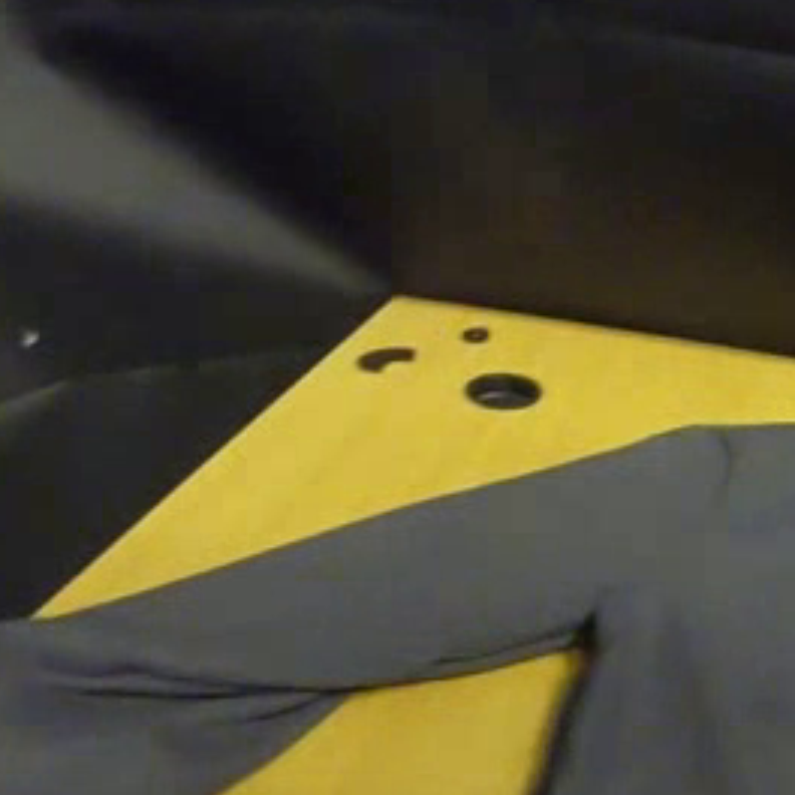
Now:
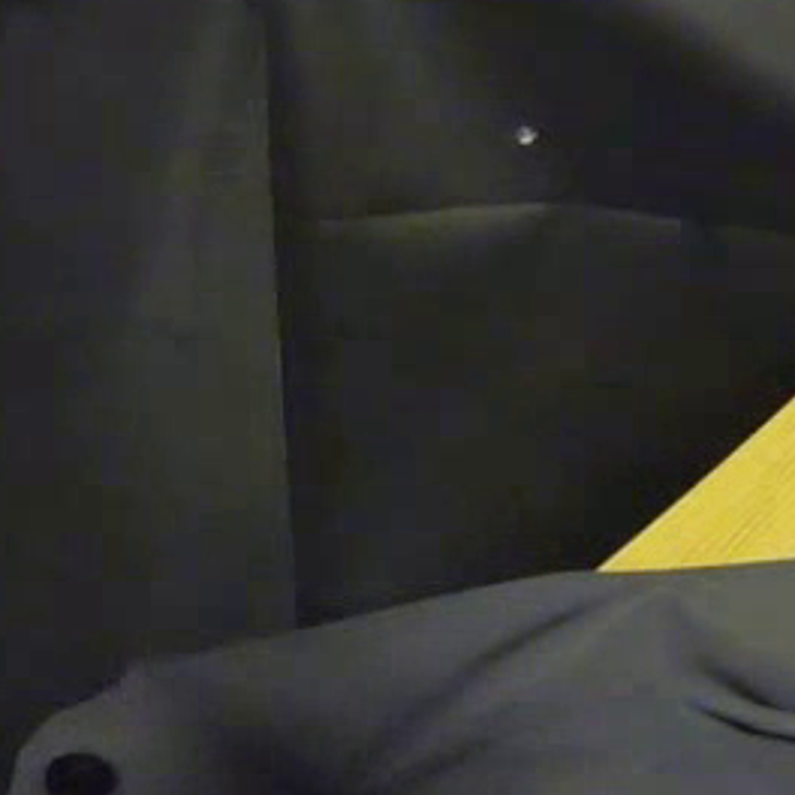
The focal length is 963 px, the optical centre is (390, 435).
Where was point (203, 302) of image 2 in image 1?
out of view
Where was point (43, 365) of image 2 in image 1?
out of view
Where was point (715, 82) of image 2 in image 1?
[148, 258]
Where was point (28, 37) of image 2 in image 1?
out of view
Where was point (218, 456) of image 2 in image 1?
out of view
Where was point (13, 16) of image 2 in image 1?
out of view
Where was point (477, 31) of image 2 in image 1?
out of view
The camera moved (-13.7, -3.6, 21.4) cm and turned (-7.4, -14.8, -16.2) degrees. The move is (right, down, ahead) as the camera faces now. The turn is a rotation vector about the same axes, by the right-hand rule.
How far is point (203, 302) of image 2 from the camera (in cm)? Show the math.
Match in image 1: out of view, so can't triangulate
Depth by eye ≈ 54.1 cm
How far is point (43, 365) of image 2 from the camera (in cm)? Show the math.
Match in image 1: out of view, so can't triangulate
Depth by eye ≈ 50.6 cm
